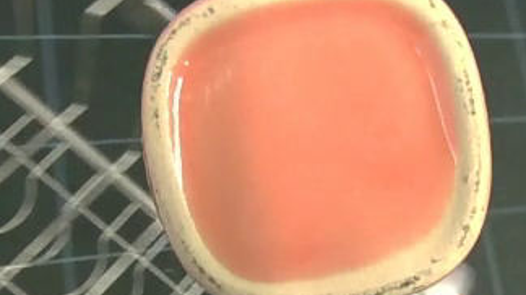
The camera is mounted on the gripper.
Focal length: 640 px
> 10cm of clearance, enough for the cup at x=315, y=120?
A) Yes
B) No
A) Yes
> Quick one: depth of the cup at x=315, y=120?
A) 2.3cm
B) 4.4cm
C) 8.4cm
C) 8.4cm
